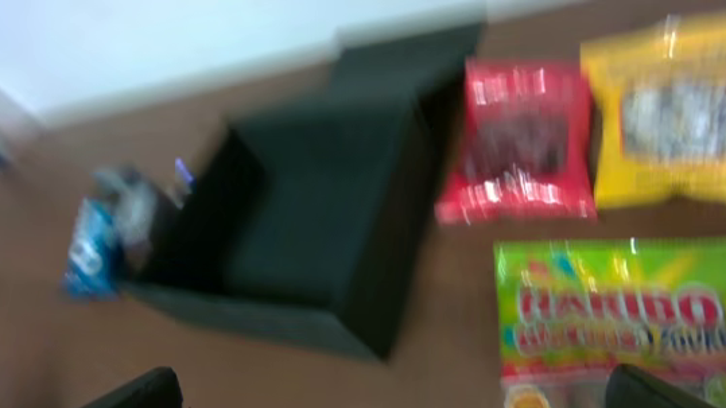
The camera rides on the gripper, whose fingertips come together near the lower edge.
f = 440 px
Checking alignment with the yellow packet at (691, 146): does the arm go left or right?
Right!

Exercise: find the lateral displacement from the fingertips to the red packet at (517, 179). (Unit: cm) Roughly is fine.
Best guess: 9 centimetres to the right.

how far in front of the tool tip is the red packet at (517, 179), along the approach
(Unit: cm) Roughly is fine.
Still 23 centimetres.

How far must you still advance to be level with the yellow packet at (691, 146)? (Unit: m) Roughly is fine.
Approx. 0.21 metres.

